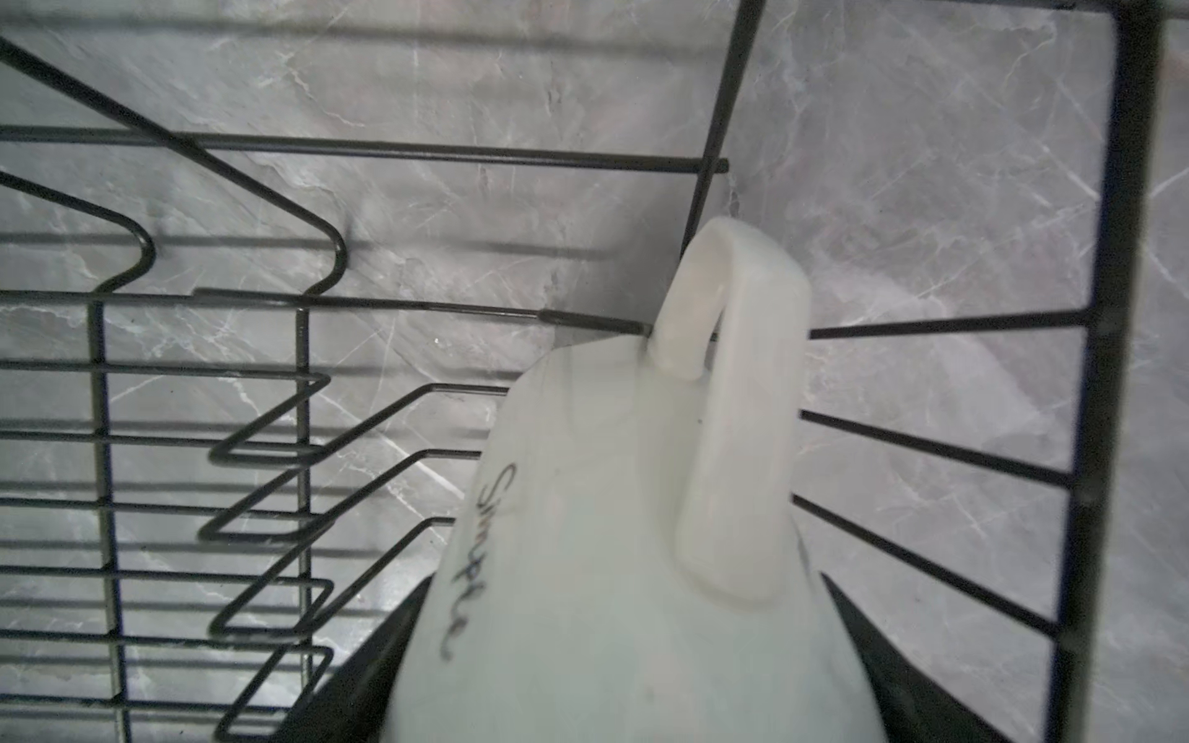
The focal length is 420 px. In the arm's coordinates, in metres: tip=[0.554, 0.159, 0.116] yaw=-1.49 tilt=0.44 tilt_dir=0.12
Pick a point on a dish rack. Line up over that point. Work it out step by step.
Dish rack: at (1104, 318)
Where the gripper would land: (621, 476)
Offset right in the picture ≈ 0.081 m
Offset up in the picture ≈ 0.057 m
Picture right, in the arm's axes = (cos(yaw), sin(yaw)) = (cos(-1.49), sin(-1.49)) = (0.081, -0.997)
Picture up, in the arm's axes = (-sin(yaw), cos(yaw)) = (0.997, 0.081)
Move = offset right × picture right + offset up × picture up = 0.081 × (0.081, -0.997) + 0.057 × (0.997, 0.081) = (0.063, -0.076) m
New position = tip + move = (0.554, 0.159) + (0.063, -0.076) = (0.617, 0.083) m
Distance to move = √(0.063² + (-0.076)²) = 0.099 m
Already lined up (within 0.02 m)? 0.099 ≥ 0.02, so no
